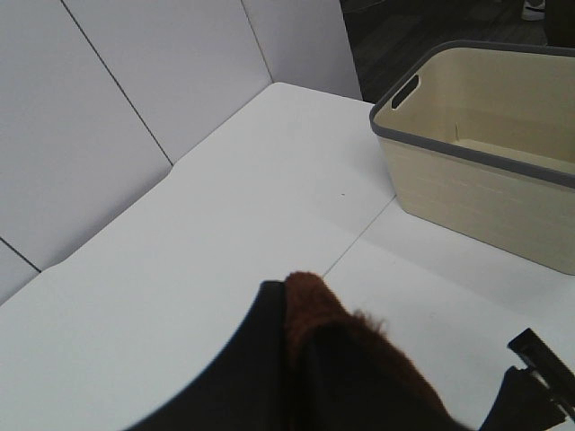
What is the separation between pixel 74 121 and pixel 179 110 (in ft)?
0.851

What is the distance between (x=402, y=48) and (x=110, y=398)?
2725 millimetres

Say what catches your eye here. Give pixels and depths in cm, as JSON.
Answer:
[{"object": "towel", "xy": [337, 350], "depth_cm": 8.2}]

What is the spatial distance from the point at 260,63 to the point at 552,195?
2.963 feet

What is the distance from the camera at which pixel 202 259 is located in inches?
35.95

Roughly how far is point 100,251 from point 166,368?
40.0cm

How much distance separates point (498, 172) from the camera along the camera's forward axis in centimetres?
58.0

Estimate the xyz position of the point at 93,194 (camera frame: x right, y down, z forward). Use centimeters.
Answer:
(-44.7, -0.3, 104.1)

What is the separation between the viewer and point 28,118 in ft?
2.868

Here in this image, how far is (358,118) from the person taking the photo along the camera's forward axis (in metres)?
1.062

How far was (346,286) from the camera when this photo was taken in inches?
29.70

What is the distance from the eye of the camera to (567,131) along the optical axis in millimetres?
729

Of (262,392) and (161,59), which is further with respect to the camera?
(161,59)

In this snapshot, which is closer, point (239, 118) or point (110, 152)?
point (110, 152)

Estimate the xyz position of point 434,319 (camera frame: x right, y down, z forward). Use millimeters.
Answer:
(222, 184, 665)

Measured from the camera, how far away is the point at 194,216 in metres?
1.018

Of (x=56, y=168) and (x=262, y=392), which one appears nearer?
(x=262, y=392)

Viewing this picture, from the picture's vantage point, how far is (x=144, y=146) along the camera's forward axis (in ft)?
3.569
